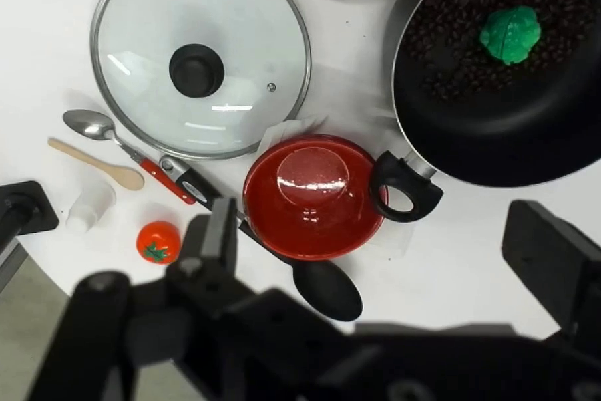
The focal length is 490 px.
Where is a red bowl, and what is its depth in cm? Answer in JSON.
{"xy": [330, 234], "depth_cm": 60.8}
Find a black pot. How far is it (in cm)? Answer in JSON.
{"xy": [551, 134], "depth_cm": 54.2}
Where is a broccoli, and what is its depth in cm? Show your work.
Pixel: (510, 35)
Endpoints: (503, 9), (517, 63)
Span in the image = √((517 - 503)² + (63 - 9)²) = 56 px
Actual span ≈ 5.4 cm
Distance from the camera = focal length × actual span / span in the image = 490 × 5.4 / 56 = 47.2 cm
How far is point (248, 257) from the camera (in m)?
0.690
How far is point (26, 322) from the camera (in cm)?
185.3
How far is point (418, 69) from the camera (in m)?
0.544
